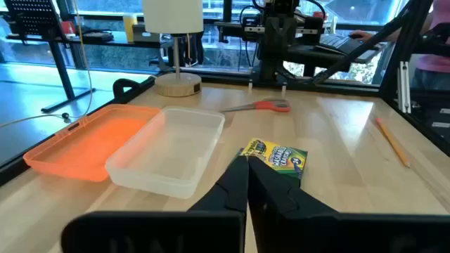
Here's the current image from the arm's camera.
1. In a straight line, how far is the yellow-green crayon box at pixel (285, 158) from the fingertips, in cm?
26.0 cm
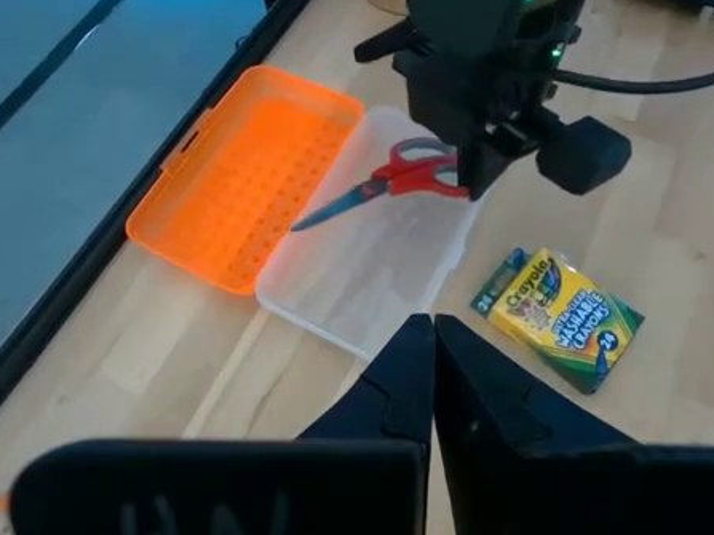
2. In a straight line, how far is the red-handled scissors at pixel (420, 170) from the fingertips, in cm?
32.6 cm
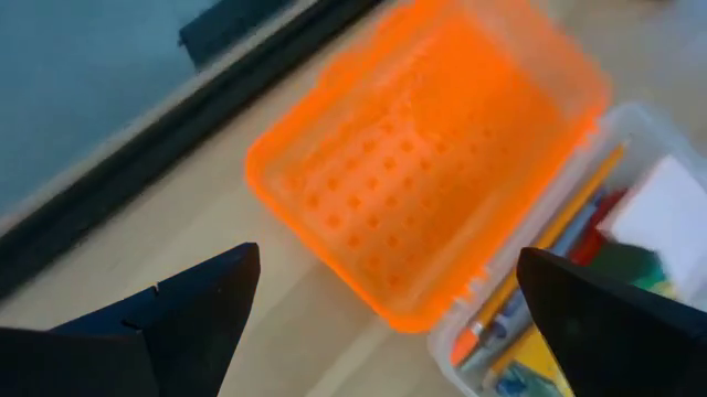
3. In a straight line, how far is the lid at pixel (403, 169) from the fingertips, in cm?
12.8 cm
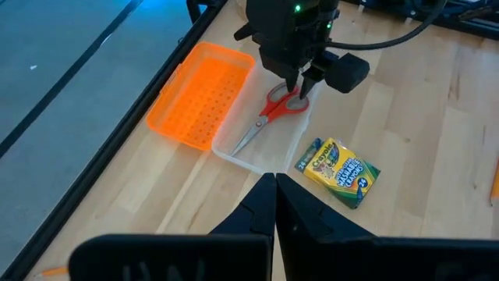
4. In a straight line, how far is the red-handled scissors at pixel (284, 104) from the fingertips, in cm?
38.6 cm
